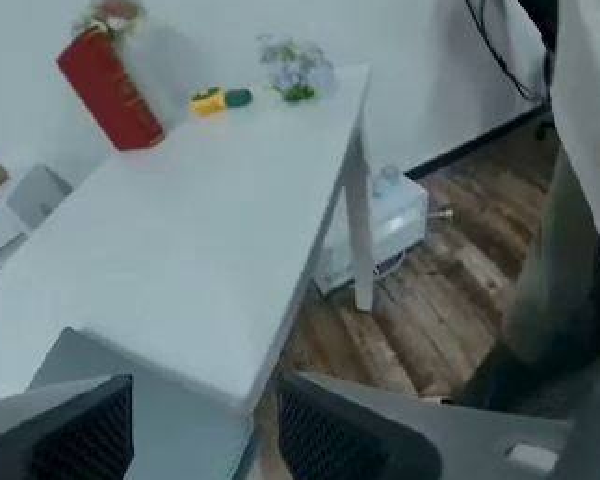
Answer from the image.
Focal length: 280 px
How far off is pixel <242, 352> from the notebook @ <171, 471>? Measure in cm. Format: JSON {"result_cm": 9.2}
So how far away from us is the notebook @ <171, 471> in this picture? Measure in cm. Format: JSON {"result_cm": 13.0}
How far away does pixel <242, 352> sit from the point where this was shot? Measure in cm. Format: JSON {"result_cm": 19.3}
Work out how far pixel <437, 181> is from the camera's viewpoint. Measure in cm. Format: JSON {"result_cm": 138.7}
